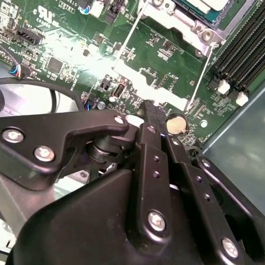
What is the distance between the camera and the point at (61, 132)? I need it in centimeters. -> 8.4 centimeters
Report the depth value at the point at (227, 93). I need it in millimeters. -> 183 millimeters
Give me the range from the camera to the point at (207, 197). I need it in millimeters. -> 85 millimeters
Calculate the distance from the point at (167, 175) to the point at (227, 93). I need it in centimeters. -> 12.6 centimeters
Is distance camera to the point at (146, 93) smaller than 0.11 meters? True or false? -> False
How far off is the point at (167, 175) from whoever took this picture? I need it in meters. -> 0.087 meters
